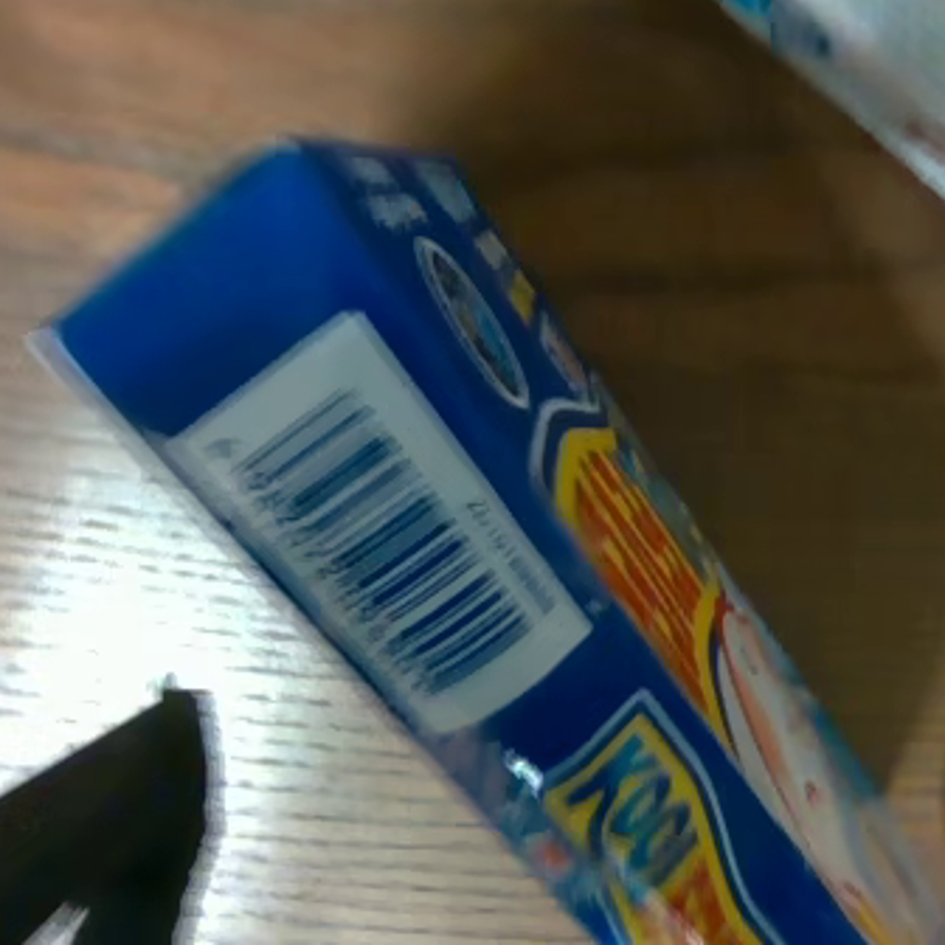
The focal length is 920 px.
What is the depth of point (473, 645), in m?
0.079
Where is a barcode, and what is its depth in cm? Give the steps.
Pixel: (361, 504)
Edge pixels: (262, 377), (505, 701)
Apparent size = sqrt((505 - 262)^2 + (701 - 377)^2) = 405 px
Actual size ≈ 3.5 cm
Depth = focal length * actual size / apparent size = 920 * 3.5 / 405 = 8.0 cm
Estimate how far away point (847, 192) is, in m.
0.176
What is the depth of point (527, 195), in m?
0.170
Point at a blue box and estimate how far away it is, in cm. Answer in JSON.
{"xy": [324, 358], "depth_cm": 7.3}
